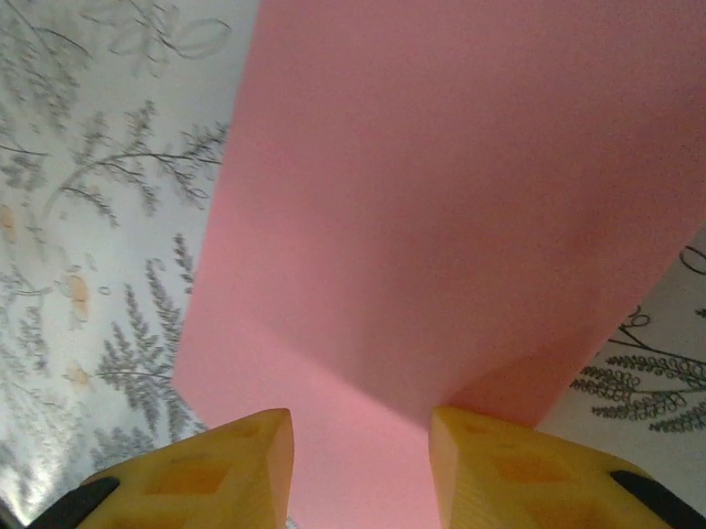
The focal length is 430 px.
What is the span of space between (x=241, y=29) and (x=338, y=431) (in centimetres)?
10.7

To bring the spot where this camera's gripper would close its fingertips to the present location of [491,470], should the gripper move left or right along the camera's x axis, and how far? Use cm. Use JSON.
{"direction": "right", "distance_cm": 1.9}

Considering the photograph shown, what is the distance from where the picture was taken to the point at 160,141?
0.129 metres

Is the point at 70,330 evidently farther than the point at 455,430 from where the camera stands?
Yes

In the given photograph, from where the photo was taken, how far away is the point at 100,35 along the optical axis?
13.2 centimetres

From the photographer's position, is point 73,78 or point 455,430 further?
point 73,78

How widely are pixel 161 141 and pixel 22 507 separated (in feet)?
0.916

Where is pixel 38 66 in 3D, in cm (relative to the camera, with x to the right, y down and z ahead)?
(-11.5, -7.1, 15.3)

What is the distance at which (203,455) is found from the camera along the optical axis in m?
0.070

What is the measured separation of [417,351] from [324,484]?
56 millimetres

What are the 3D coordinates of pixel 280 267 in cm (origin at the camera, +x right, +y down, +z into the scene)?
(-2.0, 0.1, 11.5)

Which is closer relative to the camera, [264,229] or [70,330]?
[264,229]

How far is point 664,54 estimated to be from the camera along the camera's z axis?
0.216 ft

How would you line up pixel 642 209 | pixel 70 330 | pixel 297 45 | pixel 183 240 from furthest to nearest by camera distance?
pixel 70 330 → pixel 183 240 → pixel 297 45 → pixel 642 209

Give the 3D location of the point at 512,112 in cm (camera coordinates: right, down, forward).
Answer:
(2.9, -2.8, 7.9)

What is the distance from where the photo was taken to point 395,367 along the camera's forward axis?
10.3 cm

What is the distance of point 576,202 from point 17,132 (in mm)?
203

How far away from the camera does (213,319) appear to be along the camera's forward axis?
0.134 m

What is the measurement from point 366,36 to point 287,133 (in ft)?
0.095

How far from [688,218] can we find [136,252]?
15.2cm

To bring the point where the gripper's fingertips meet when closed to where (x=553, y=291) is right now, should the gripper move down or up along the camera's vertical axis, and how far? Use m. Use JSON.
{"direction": "up", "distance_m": 0.030}

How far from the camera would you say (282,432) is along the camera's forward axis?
0.268ft

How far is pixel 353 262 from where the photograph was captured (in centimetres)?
10.3

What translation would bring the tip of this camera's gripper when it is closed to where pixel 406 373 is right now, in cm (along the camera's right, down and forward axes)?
(1.1, -1.0, 0.9)

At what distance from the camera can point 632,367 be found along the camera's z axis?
7.7 centimetres

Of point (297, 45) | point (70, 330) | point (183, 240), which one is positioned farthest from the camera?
point (70, 330)

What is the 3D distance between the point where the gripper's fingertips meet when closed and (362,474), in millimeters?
31
